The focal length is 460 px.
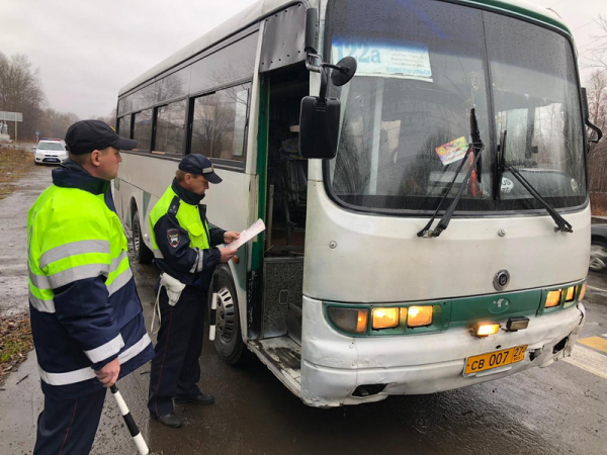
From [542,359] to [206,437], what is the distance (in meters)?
2.49

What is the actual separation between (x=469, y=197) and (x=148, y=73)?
6.44 m

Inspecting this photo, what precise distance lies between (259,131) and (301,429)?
7.56ft

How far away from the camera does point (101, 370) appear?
86.4 inches

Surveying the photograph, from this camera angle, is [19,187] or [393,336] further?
[19,187]

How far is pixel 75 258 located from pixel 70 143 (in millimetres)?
617

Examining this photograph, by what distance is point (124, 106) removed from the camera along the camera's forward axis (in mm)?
9836

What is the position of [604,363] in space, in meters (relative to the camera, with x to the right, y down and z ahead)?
(3.18, 1.44, 4.91)

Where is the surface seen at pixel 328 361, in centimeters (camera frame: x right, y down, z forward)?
(15, 79, 275)

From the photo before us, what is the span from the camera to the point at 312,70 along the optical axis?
262 cm

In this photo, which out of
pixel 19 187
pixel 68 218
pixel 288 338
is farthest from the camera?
pixel 19 187

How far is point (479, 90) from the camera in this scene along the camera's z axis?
3.01 metres

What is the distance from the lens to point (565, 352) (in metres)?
3.56

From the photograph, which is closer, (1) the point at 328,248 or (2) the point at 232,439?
(1) the point at 328,248

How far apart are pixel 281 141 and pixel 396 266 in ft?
8.49

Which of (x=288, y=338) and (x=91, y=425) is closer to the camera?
(x=91, y=425)

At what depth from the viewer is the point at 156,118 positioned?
6938mm

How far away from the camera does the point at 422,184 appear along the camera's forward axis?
2877 millimetres

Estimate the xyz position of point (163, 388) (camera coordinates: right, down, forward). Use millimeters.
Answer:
(-1045, 1203, 3463)

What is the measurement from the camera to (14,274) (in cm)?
727

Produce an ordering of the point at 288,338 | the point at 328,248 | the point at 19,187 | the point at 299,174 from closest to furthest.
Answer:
the point at 328,248, the point at 288,338, the point at 299,174, the point at 19,187

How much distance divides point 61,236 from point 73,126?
59 cm

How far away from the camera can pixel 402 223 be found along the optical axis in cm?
276
